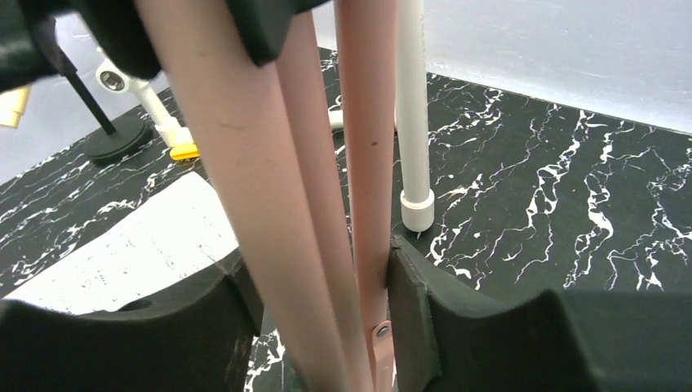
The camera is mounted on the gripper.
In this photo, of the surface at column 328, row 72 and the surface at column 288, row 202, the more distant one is the surface at column 328, row 72.
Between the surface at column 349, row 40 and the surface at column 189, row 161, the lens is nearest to the surface at column 349, row 40.
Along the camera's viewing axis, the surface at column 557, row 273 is 32 centimetres out.
